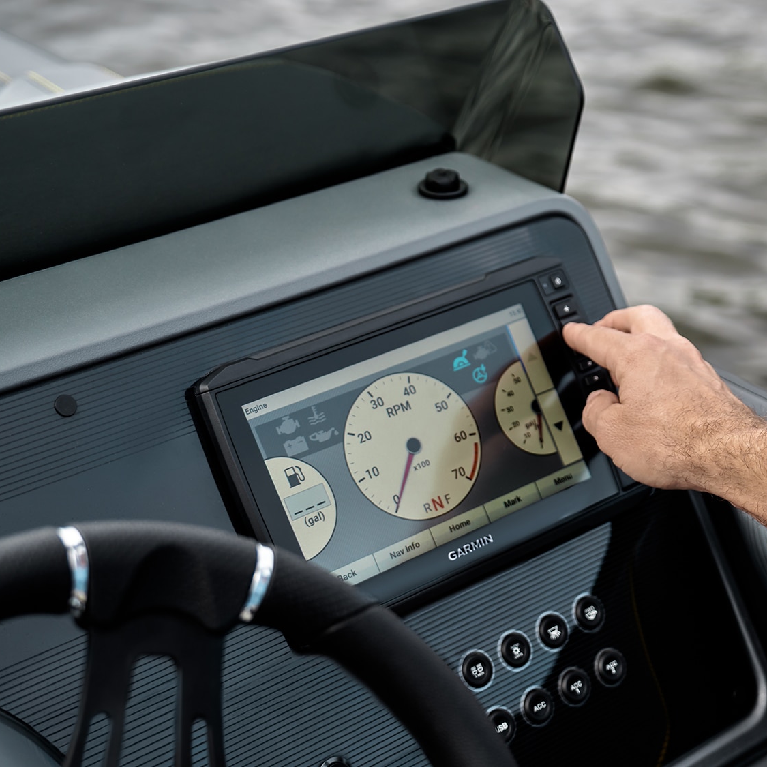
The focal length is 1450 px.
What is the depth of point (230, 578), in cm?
66.5
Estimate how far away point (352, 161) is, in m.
1.055
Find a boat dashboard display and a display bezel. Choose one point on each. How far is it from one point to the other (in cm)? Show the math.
Boat dashboard display: pixel (408, 431), depth ≈ 92.3 cm
Display bezel: pixel (361, 348), depth ≈ 91.7 cm
Difference across the image ≈ 6.0 cm
Depth difference = 92.3 − 91.7 = 0.6 cm
Straight-line distance = √(difference across the image² + depth difference²) = √(6.0² + 0.6²) = 6.0 cm
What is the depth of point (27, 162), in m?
0.883
